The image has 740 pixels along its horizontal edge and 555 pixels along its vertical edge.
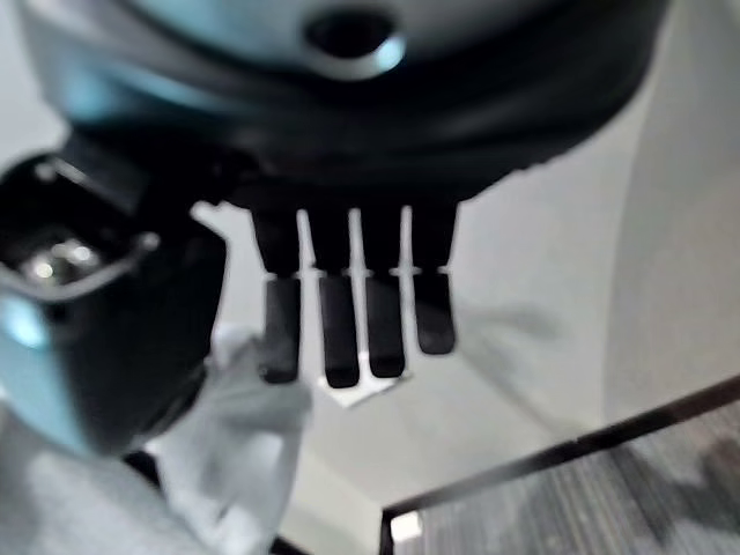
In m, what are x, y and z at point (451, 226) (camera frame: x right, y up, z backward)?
(0.026, 0.020, -0.110)

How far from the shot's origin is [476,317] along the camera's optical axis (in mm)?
562

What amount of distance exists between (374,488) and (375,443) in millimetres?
162

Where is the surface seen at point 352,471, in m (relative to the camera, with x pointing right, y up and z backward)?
(-0.038, -0.424, -0.815)

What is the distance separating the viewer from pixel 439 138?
56mm

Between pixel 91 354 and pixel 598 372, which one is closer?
pixel 91 354

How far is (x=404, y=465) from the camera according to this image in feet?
2.562

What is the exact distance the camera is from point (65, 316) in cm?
5.9

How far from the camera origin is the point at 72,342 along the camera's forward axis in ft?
0.199

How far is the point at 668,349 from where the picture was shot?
1.770ft

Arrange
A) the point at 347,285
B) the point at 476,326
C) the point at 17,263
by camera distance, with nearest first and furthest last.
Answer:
the point at 17,263
the point at 347,285
the point at 476,326

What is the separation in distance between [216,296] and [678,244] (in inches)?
23.00

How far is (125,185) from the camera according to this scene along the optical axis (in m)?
0.058

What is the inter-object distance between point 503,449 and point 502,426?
7.1 cm

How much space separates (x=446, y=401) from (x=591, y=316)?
292mm

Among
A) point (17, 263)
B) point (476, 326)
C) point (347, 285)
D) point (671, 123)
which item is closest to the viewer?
point (17, 263)

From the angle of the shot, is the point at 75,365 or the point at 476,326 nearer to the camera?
the point at 75,365

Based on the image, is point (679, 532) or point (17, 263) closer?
point (17, 263)

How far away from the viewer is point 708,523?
0.486 m

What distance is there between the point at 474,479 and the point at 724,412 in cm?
46.1

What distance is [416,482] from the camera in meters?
0.806

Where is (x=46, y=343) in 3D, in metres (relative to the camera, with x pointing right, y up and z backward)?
(-0.055, -0.009, -0.059)

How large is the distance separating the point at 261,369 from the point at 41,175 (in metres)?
0.089
